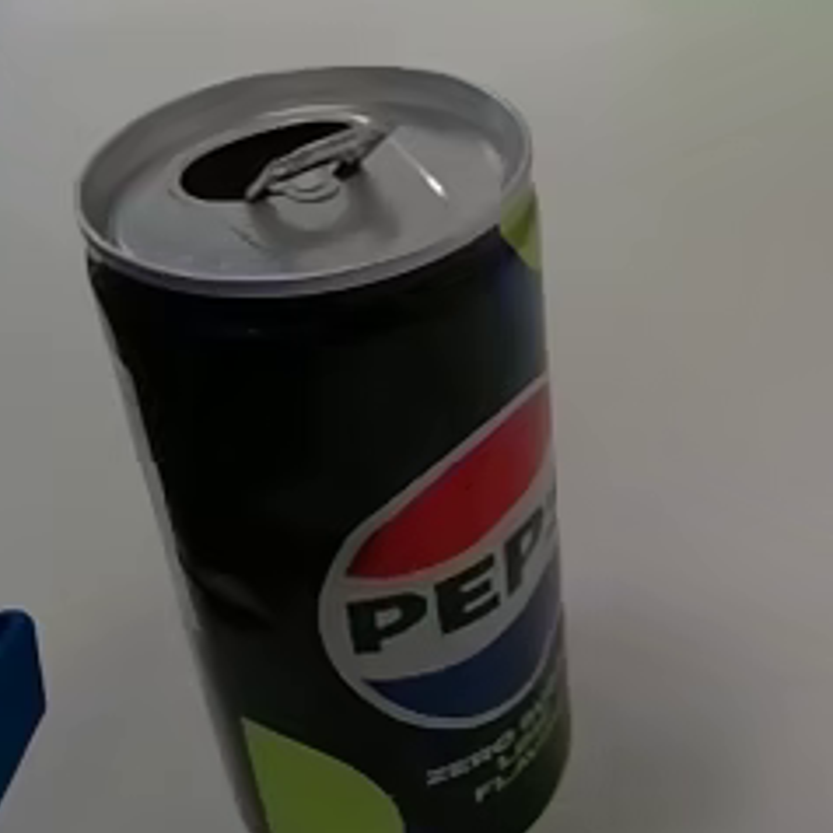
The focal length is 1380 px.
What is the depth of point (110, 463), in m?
0.274
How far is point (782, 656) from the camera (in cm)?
22.4
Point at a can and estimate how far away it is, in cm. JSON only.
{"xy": [330, 351], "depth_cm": 14.2}
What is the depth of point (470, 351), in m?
0.150
